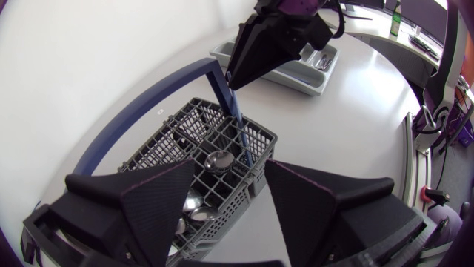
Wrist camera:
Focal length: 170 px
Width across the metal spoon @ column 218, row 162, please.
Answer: 25 mm
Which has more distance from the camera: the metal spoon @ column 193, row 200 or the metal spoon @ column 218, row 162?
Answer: The metal spoon @ column 218, row 162
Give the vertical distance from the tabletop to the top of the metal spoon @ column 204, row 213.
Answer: 143 mm
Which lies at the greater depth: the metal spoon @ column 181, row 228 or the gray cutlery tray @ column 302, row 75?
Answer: The gray cutlery tray
